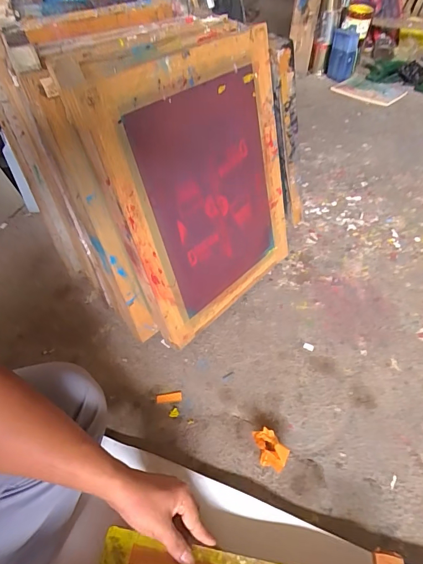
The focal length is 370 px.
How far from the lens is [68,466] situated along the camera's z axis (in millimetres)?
428

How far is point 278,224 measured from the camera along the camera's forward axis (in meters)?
0.821

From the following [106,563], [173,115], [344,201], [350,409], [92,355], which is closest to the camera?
[106,563]

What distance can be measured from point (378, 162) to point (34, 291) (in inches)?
42.40

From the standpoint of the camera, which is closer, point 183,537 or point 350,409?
point 183,537

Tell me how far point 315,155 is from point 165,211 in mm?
795

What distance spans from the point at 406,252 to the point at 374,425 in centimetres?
47.2

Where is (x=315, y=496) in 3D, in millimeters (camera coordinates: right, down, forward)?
(159, 328, 560)

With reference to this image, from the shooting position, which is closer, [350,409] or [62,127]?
[62,127]

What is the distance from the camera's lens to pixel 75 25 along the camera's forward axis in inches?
25.06

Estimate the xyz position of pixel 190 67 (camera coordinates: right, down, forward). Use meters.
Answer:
(-0.032, -0.319, 0.544)

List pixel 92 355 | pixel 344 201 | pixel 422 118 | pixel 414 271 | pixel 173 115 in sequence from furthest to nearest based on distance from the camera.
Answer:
1. pixel 422 118
2. pixel 344 201
3. pixel 414 271
4. pixel 92 355
5. pixel 173 115

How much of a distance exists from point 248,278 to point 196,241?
0.596 ft

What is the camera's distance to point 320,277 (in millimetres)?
860

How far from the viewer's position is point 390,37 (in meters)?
1.796

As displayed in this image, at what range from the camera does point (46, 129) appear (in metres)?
0.515

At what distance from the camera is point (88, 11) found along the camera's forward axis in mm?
652

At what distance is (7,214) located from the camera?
3.109ft

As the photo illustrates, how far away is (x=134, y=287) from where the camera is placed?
0.663 metres

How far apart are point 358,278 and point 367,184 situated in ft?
1.328

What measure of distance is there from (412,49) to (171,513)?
220.6 cm

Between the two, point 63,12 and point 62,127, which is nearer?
point 62,127

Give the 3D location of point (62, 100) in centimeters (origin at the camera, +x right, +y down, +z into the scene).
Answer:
(-19.1, -23.4, 47.1)
